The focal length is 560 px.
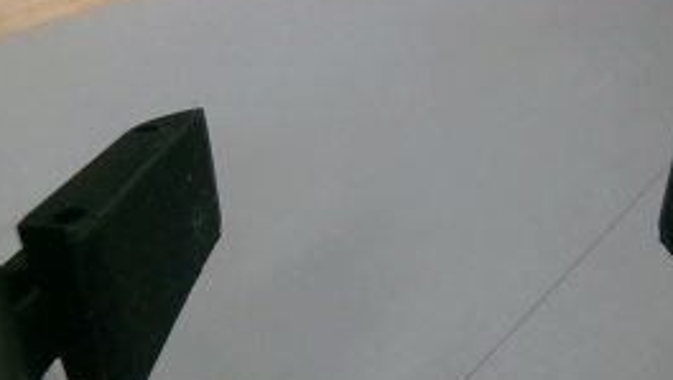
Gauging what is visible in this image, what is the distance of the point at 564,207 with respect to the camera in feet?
0.899

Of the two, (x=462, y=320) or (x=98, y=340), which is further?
(x=462, y=320)

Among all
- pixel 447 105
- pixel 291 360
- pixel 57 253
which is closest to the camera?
pixel 57 253

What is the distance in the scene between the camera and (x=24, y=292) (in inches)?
2.89

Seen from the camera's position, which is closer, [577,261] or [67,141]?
[577,261]

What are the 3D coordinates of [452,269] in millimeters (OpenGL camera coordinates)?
(53, -36, -246)

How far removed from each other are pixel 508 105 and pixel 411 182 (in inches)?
3.49

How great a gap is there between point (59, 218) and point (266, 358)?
0.157 metres

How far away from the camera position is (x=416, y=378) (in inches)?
8.46

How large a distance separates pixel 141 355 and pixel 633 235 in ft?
0.845

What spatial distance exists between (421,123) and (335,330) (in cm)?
12.9

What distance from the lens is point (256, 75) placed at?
12.37 inches

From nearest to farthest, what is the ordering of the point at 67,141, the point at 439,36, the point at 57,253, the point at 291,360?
the point at 57,253
the point at 291,360
the point at 67,141
the point at 439,36

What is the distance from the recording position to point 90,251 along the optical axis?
6.9 centimetres

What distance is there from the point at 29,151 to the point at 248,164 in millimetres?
97

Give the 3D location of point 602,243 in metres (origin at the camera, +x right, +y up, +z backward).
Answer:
(0.133, -0.027, -0.261)

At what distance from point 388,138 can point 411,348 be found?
0.115 m

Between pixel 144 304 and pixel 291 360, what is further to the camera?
pixel 291 360

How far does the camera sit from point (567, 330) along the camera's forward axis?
0.761 ft

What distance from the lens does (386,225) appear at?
25.9cm

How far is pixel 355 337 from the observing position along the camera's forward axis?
22.4 centimetres

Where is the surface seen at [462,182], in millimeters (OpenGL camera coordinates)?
(65, 4, -278)

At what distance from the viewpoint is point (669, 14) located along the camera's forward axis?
40.1 cm
